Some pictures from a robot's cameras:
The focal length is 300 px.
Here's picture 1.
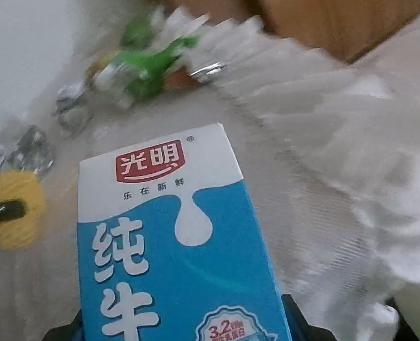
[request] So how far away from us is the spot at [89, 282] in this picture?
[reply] 8.9 cm
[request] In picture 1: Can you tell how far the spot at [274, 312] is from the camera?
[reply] 7.9 cm
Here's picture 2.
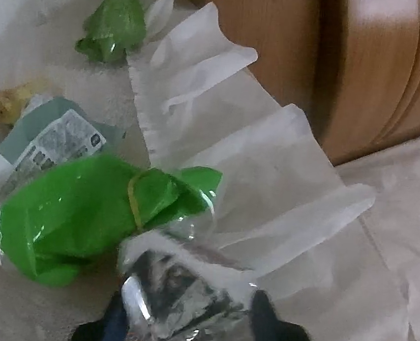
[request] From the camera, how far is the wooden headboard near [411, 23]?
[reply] 29.6 cm
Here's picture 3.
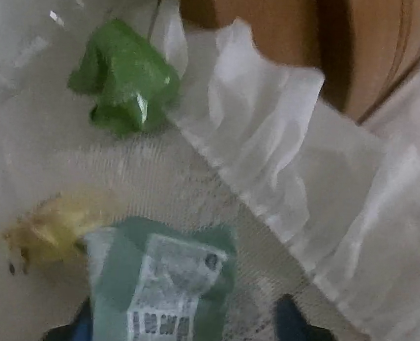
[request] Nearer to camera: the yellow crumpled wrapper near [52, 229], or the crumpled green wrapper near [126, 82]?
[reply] the yellow crumpled wrapper
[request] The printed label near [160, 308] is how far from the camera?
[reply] 9.8 cm
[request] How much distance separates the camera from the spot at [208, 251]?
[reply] 11.5 cm
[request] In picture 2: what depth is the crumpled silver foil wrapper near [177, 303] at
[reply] 10.3 cm
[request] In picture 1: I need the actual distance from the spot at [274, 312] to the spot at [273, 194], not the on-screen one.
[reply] 13.4 cm
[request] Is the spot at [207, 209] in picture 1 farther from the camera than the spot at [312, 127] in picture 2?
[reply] no
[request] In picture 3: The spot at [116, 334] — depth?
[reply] 8.5 cm
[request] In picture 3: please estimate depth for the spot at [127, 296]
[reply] 9.2 cm
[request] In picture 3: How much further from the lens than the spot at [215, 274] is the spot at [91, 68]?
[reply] 6.2 cm
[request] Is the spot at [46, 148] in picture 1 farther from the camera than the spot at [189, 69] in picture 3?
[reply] yes
